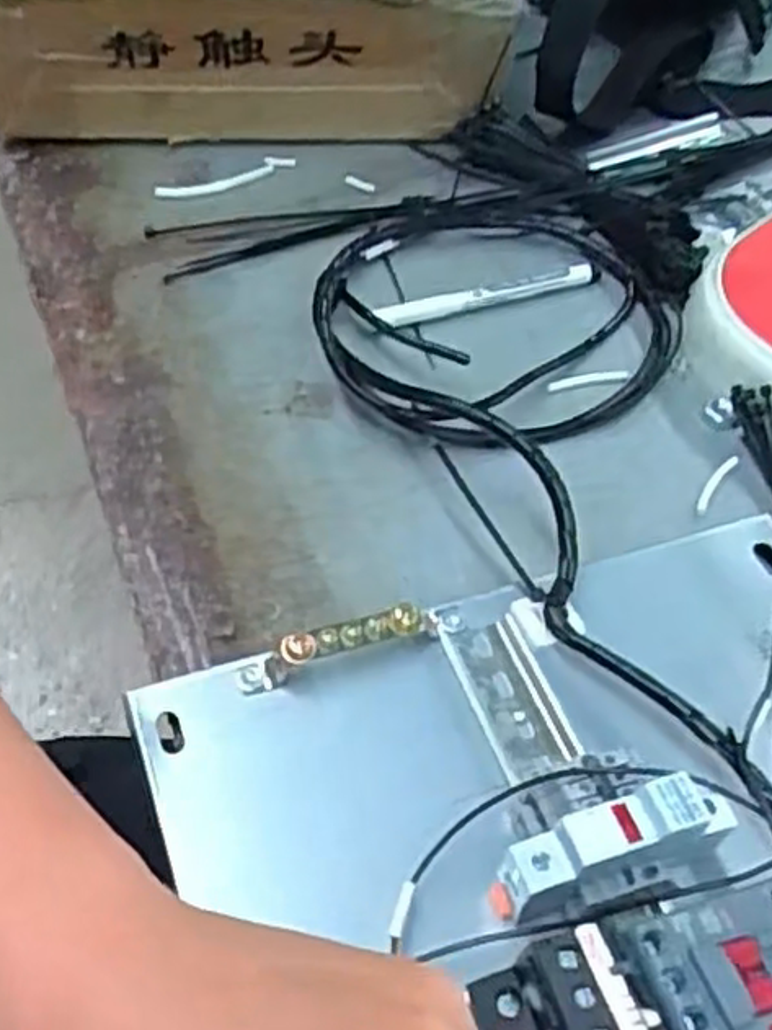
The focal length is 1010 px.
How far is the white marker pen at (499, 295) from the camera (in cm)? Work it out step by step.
Edge pixels: (382, 321), (594, 272)
True size parallel to the image plane ~ 12.5 cm
Size in the image = sqrt((594 - 382)**2 + (321 - 272)**2) = 218 px
Distance from the camera = focal length * true size / size in the image = 1010 * 12.5 / 218 = 57.9 cm
